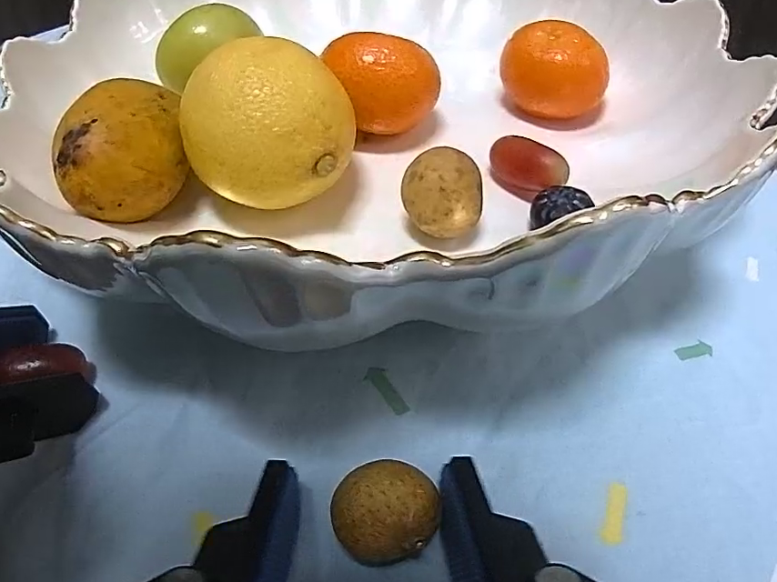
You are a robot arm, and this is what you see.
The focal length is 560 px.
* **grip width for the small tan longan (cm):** 2.3
